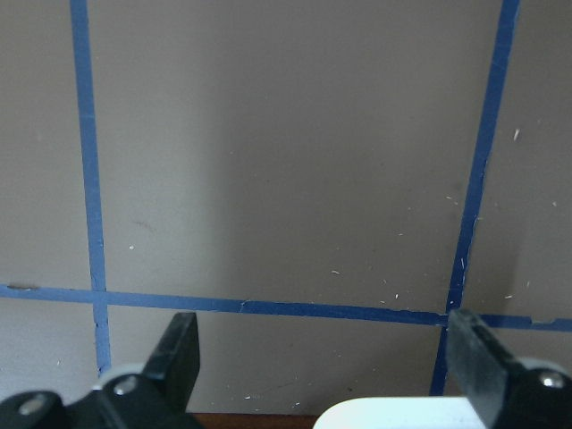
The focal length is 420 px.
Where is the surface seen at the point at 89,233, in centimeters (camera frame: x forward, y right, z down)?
(27.4, -13.3, 1.3)

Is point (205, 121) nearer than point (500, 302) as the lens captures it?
Yes

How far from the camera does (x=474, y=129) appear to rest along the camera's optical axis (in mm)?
249

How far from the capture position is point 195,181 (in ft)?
0.861

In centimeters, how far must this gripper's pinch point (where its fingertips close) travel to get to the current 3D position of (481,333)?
5.8

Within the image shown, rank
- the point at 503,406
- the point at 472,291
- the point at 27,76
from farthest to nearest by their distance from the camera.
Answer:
the point at 472,291 > the point at 27,76 > the point at 503,406

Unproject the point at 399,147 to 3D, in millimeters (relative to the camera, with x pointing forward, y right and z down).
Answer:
(253, 64, -40)

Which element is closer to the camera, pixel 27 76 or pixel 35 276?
pixel 27 76

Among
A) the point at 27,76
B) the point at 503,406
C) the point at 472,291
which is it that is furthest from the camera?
the point at 472,291

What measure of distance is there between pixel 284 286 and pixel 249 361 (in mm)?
64

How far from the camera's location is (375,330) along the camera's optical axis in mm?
287

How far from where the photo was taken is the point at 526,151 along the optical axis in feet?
0.826

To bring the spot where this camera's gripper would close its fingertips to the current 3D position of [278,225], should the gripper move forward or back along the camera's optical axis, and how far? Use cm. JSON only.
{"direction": "forward", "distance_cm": 10.9}

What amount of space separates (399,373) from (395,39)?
0.221 meters

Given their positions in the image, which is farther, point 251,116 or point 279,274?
point 279,274

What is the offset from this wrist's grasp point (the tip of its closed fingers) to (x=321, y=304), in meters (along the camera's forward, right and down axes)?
(0.124, 0.008, 0.023)

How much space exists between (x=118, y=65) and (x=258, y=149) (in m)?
0.095

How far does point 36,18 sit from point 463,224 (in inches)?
11.16

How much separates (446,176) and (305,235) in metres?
0.095

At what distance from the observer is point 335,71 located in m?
0.242

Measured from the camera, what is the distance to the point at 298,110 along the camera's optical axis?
24.9cm

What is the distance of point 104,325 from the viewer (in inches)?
11.50

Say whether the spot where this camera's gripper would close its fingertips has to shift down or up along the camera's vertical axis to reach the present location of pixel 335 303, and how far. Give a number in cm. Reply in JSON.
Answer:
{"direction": "down", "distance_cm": 2.2}

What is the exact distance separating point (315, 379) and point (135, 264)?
14.9 centimetres

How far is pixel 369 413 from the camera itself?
5.32 inches

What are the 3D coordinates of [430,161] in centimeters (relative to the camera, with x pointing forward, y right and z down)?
(25.5, 8.4, -3.2)

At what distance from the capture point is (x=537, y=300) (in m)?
0.278
